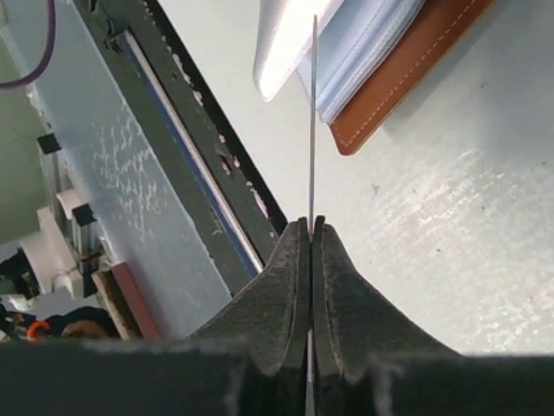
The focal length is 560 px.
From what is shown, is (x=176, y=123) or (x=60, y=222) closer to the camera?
(x=176, y=123)

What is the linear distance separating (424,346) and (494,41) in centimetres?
11.0

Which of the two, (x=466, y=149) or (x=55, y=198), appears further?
(x=55, y=198)

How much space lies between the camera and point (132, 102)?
0.447 meters

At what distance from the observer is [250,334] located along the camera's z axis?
7.8cm

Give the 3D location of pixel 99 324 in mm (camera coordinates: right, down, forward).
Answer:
(-302, 197, 1003)

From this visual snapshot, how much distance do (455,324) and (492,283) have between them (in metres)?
0.033

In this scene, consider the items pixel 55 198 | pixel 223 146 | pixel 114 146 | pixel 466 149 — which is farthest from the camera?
pixel 55 198

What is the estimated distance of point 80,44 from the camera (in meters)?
0.518

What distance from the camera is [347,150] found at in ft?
0.677

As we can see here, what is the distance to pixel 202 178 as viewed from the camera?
388mm

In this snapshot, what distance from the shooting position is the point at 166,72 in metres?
0.372

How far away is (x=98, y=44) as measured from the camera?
1.520 ft

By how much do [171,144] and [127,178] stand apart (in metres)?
0.166

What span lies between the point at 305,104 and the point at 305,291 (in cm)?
16.3

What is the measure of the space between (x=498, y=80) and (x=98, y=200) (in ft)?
2.133

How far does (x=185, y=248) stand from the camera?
48.0 cm

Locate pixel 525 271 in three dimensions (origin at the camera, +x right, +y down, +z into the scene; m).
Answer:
(0.081, 0.021, 0.178)

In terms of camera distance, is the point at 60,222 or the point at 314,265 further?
the point at 60,222

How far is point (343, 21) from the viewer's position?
17.5cm

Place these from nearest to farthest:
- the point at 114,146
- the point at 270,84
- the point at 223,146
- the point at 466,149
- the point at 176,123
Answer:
the point at 466,149 → the point at 270,84 → the point at 223,146 → the point at 176,123 → the point at 114,146

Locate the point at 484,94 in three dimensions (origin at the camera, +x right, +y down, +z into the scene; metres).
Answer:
(0.062, -0.034, 0.163)

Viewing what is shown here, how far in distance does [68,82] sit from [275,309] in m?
0.601
